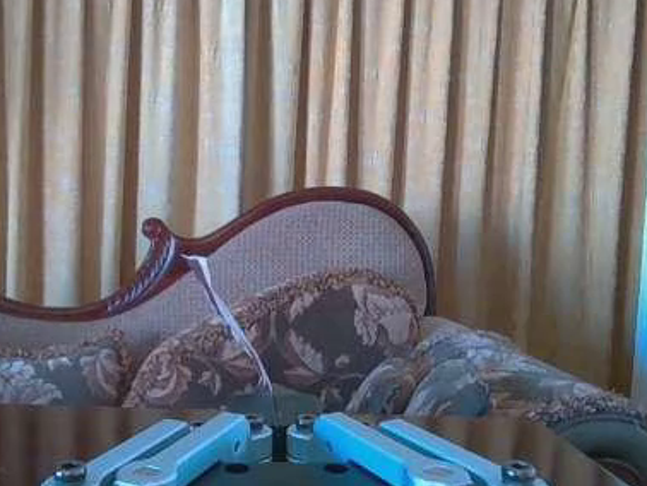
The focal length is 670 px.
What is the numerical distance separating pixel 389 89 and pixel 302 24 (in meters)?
0.399

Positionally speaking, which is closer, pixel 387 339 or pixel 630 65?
pixel 387 339

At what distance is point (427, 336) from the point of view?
1741mm

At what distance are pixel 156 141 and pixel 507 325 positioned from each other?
1466 millimetres

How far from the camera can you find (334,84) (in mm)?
2493

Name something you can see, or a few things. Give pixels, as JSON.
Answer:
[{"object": "wrapper", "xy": [223, 307]}]

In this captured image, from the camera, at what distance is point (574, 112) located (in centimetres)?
265.4

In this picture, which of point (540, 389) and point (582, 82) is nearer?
point (540, 389)

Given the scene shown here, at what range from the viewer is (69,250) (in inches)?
91.28

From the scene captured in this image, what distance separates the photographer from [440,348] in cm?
164.9

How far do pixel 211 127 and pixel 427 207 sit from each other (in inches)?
33.52

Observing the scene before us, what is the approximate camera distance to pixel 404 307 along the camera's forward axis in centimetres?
172.4

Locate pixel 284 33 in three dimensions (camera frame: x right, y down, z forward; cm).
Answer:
(-14.2, -75.9, 243.3)

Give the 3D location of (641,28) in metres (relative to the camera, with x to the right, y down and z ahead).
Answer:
(1.162, -0.794, 2.640)

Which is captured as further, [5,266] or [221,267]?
[5,266]

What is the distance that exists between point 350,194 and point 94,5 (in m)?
1.176

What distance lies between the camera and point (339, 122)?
250.3cm

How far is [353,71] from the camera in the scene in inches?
98.62
